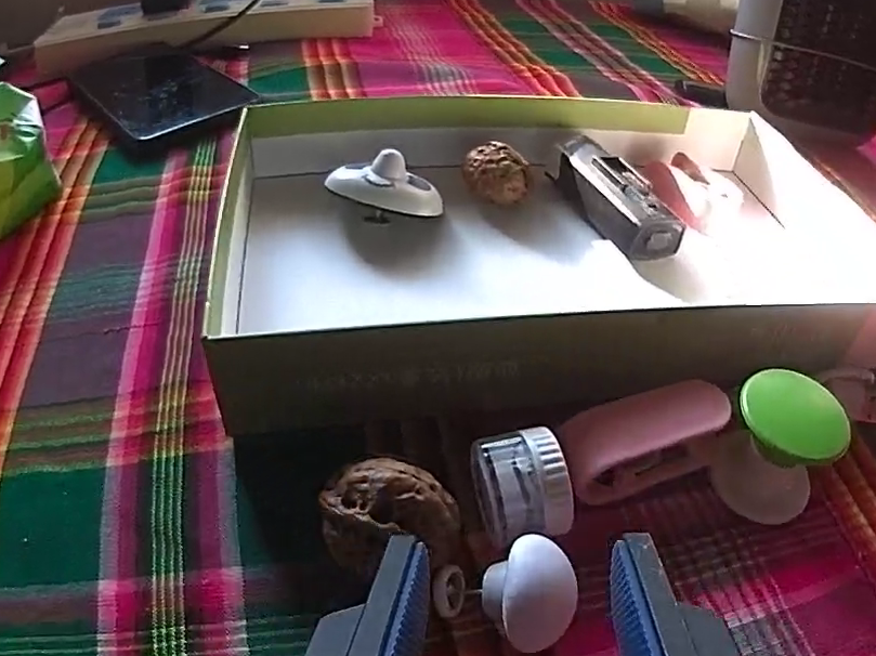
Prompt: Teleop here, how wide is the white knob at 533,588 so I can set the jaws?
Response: 2.1 cm

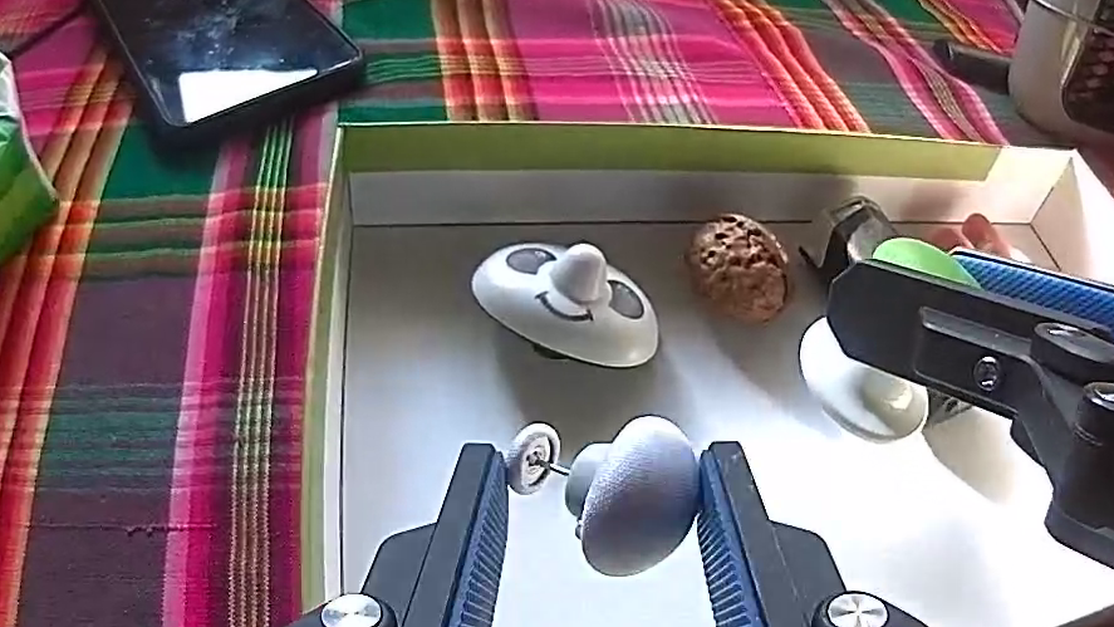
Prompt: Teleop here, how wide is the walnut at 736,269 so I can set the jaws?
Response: 3.0 cm

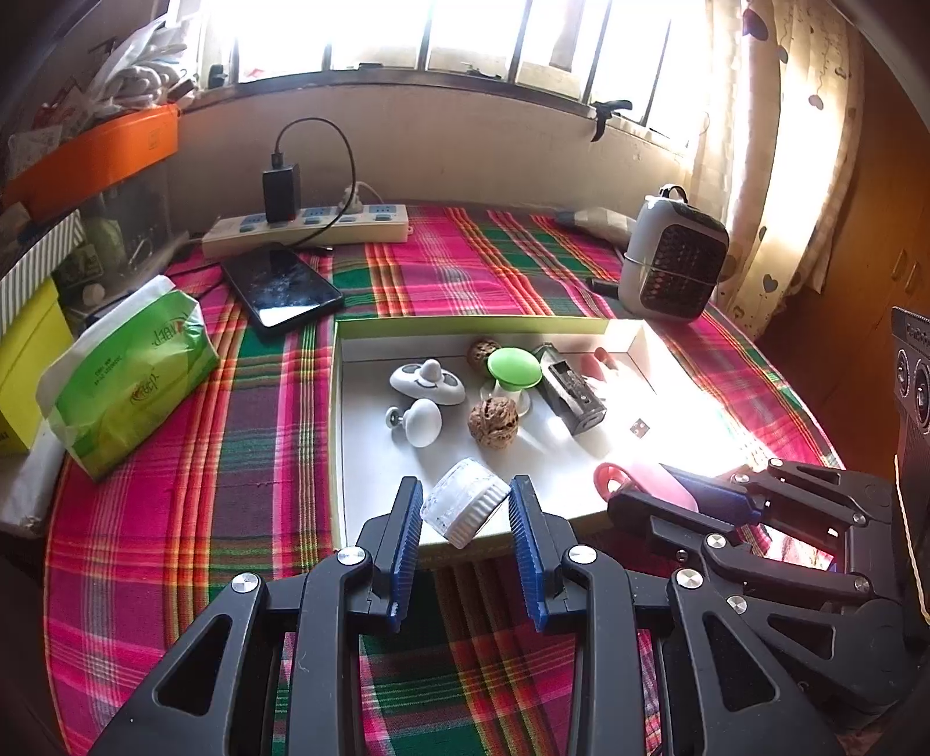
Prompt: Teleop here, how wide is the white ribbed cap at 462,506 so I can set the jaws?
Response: 2.6 cm

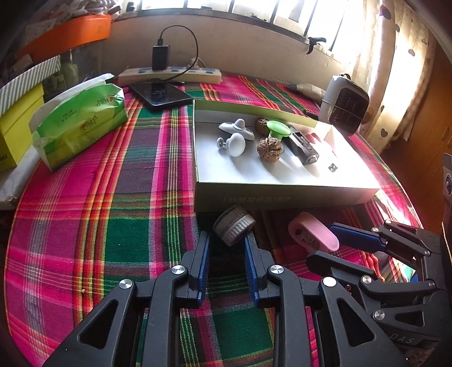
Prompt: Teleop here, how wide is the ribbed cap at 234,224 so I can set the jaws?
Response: 2.6 cm

